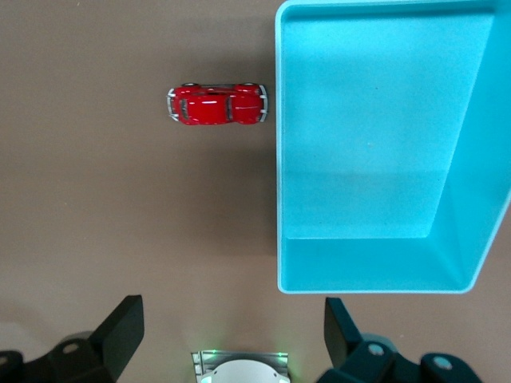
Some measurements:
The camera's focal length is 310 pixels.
Q: Using the toy as the anchor, say whether the blue box near column 394, row 89 is right or left of it in the image.
A: right
Q: Looking at the gripper camera image, is the toy narrower than 0.094 meters? Reply YES or NO.
A: YES
